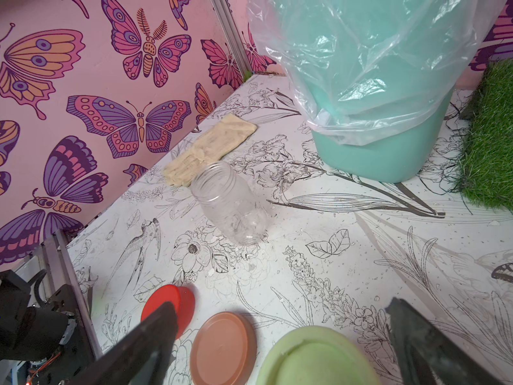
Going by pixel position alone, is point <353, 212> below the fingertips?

Nope

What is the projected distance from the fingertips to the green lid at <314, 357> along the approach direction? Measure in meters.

0.021

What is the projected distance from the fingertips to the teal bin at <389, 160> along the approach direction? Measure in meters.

0.231

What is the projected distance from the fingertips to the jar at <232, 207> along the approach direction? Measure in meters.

0.192

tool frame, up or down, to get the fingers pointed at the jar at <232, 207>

down

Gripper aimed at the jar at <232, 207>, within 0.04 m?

Nope

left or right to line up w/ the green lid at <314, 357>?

right

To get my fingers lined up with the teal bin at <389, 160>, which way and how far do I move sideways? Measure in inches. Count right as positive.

5.9

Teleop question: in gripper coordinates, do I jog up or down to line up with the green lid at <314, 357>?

down

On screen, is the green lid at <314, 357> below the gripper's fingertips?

Yep

